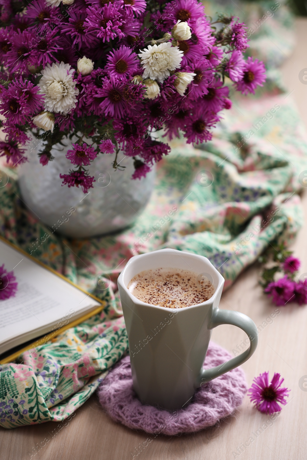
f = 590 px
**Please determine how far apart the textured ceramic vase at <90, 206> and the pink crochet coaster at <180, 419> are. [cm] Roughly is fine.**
Approx. 26 centimeters.

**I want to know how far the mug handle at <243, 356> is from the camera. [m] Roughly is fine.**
Approx. 0.51 meters.

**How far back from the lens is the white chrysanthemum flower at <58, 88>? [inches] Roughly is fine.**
Approx. 20 inches.

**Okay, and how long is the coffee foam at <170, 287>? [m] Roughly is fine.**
Approx. 0.08 meters.

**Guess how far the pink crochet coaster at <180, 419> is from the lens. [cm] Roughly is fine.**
Approx. 52 centimeters.

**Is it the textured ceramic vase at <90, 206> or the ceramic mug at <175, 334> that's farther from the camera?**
The textured ceramic vase.

